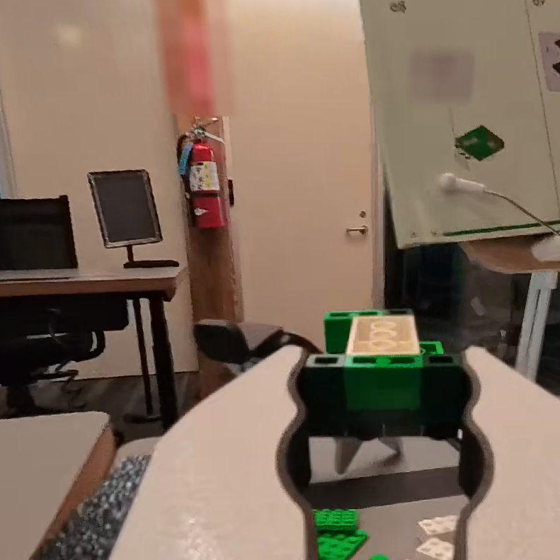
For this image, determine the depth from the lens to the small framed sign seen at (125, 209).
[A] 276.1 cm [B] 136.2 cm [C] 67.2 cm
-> A
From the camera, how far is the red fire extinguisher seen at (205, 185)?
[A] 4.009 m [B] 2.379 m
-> B
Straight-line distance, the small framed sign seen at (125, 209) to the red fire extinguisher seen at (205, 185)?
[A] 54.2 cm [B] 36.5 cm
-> A
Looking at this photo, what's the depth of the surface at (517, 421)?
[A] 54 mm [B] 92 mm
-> B
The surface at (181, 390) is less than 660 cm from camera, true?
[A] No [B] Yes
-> B
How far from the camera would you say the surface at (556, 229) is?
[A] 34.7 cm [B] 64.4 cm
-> A
